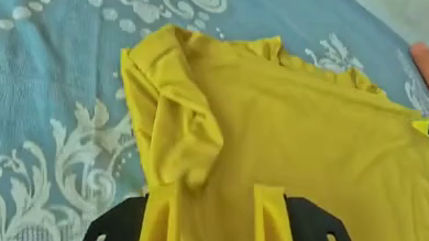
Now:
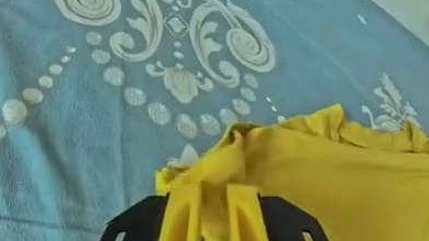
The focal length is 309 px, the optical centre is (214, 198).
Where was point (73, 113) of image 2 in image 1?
[63, 19]
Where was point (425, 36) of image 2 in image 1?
[382, 16]
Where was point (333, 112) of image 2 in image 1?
[273, 42]
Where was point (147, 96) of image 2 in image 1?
[119, 15]
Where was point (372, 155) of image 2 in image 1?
[311, 80]
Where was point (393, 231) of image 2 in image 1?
[332, 139]
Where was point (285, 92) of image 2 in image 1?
[232, 27]
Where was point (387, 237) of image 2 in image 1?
[326, 141]
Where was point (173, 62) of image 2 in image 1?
out of view
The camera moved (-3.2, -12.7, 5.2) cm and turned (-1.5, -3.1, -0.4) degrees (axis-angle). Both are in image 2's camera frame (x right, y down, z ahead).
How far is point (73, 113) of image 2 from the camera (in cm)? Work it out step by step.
Match in image 1: (63, 19)
Lens distortion: too large to triangulate
Depth ≈ 21.5 cm
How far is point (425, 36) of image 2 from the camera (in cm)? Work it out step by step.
Match in image 1: (382, 16)
Lens distortion: too large to triangulate
Depth ≈ 71.7 cm
